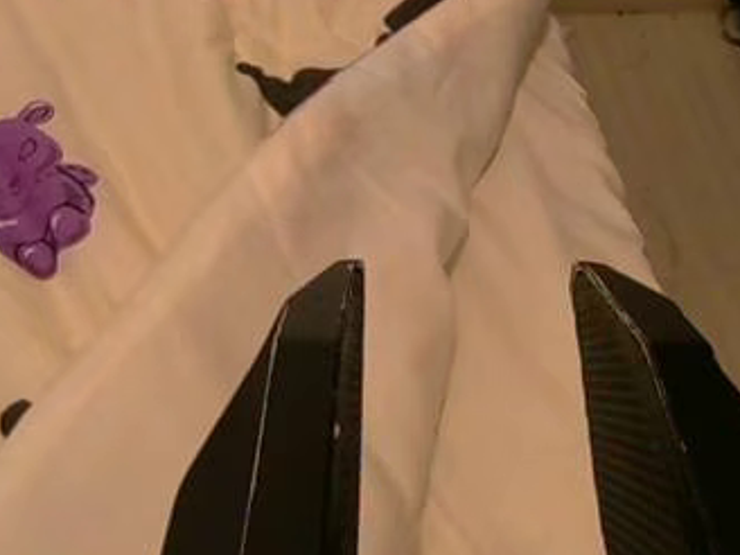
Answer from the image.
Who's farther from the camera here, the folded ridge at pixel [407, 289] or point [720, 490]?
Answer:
My answer is the folded ridge at pixel [407, 289].
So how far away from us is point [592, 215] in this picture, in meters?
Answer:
About 0.524 meters from the camera.
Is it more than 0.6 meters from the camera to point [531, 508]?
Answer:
No
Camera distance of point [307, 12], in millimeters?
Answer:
Its depth is about 614 millimeters.
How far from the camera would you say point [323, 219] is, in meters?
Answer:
I'd estimate 0.453 meters.
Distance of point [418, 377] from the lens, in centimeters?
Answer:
Point [418, 377] sits about 44.0 centimeters away.
